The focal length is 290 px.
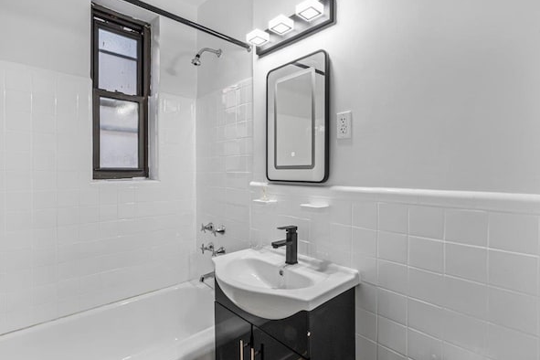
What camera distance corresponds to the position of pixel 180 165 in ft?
7.44

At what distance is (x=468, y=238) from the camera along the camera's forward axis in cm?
96

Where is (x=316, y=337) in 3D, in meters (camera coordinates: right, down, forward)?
(0.17, 0.56, 1.05)

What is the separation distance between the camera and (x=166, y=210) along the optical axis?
2215mm

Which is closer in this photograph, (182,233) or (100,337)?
(100,337)

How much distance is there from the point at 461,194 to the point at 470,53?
46 cm

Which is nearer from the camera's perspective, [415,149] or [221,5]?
[415,149]

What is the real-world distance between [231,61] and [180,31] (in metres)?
0.61

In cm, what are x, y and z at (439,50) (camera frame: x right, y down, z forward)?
(58, -45, 102)

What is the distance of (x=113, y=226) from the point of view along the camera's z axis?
1.96 meters

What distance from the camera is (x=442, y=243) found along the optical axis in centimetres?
101

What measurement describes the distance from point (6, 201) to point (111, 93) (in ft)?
3.05

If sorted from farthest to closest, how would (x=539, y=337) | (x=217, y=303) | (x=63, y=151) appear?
(x=63, y=151)
(x=217, y=303)
(x=539, y=337)

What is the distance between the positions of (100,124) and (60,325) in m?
1.29

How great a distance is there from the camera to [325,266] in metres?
1.34

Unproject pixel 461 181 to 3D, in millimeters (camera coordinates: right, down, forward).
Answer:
(630, 4, 973)

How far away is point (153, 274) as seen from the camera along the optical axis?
2160 millimetres

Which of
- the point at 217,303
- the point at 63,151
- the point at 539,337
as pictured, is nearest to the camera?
the point at 539,337

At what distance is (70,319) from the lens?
5.71ft

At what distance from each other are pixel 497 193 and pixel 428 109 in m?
0.35

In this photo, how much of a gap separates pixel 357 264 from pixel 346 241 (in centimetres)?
10

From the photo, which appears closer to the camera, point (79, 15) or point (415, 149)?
point (415, 149)

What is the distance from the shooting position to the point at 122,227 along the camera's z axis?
2.00 metres
